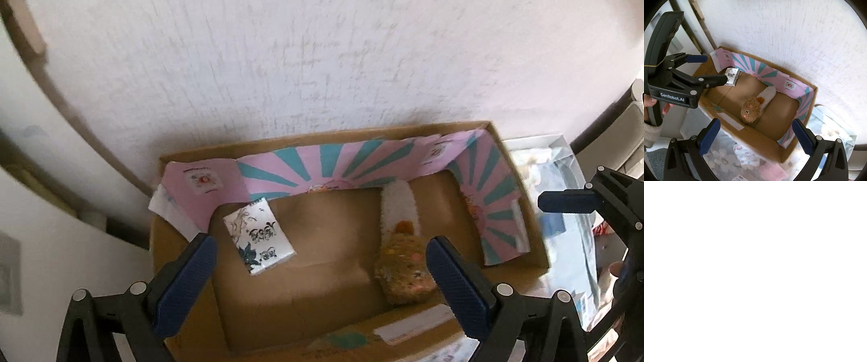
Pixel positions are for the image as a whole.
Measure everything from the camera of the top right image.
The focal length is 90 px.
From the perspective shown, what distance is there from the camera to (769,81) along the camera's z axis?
0.225 metres

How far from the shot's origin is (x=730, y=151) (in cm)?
19.4

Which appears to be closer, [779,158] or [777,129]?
[779,158]

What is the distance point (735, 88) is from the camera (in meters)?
0.262

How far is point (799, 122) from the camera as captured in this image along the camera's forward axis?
89 mm

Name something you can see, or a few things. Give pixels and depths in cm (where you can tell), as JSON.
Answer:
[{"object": "fleecy sleeve", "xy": [651, 133]}, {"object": "floral cloth", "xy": [722, 160], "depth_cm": 18.3}, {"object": "box", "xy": [730, 123], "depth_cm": 17.1}]

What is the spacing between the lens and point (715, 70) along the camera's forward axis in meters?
0.247

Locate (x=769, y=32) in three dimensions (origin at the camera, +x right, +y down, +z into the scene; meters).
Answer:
(0.021, -0.095, 0.109)

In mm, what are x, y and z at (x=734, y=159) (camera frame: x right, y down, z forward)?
(-61, 187, 182)

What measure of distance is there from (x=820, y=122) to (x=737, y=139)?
8.89 inches

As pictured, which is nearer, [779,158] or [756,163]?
[779,158]

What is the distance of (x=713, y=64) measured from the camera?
0.233 meters

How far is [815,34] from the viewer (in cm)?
6.7

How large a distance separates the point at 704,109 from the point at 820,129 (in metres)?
0.308

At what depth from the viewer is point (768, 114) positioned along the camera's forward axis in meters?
0.225

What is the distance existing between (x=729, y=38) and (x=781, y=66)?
5.45 inches

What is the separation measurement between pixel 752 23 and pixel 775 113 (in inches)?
8.45
